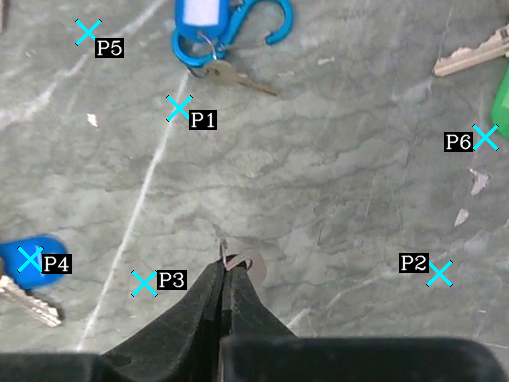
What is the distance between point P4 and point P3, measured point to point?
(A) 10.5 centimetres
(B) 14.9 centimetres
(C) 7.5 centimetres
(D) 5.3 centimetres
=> D
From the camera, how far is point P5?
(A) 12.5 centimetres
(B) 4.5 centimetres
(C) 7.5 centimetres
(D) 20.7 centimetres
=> D
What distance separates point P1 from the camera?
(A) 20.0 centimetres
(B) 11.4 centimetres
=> A
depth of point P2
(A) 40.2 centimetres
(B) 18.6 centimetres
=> B
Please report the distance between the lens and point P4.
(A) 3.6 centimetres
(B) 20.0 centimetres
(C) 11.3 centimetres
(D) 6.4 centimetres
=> B
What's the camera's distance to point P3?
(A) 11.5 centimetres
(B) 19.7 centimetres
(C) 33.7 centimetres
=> B
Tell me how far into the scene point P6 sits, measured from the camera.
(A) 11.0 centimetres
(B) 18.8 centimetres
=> B
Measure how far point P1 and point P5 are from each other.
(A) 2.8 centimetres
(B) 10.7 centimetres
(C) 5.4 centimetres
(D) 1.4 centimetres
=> C
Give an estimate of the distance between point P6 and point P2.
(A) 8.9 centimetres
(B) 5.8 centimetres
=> B
